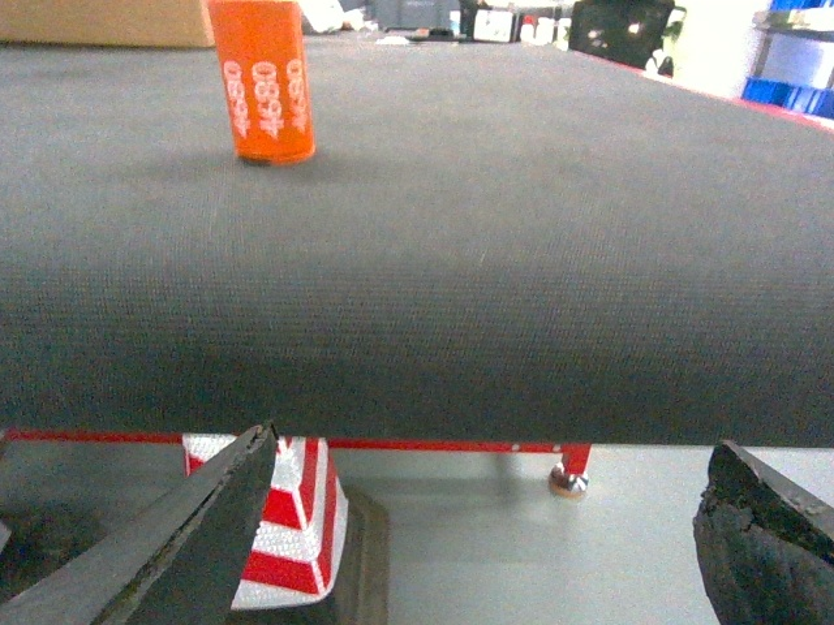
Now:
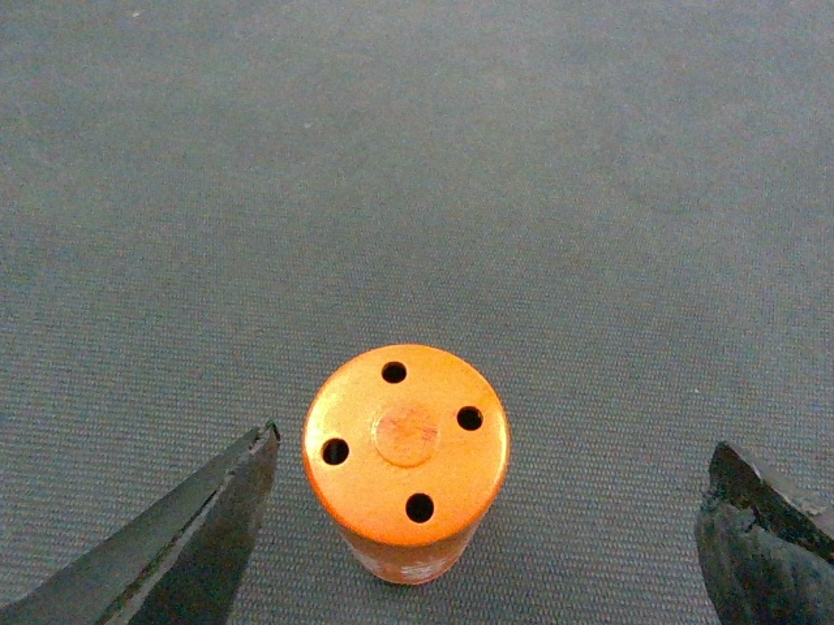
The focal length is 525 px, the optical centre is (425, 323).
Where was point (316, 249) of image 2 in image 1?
hidden
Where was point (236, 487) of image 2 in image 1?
on the gripper
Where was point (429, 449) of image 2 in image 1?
out of view
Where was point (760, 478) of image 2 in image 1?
on the gripper
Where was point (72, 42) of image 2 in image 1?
[94, 85]
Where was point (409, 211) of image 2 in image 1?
hidden
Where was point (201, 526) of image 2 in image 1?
on the gripper
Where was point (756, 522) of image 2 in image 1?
on the gripper
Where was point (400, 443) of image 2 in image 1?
out of view
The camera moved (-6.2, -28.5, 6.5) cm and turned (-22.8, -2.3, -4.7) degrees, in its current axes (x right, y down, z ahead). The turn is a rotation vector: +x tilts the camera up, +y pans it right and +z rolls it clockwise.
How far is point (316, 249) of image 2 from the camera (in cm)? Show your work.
In image 1: hidden, so can't triangulate
Depth by eye ≈ 24.8 cm
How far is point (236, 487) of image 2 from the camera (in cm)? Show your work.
In image 1: it moves with the camera, so can't triangulate
Depth by eye ≈ 8.5 cm
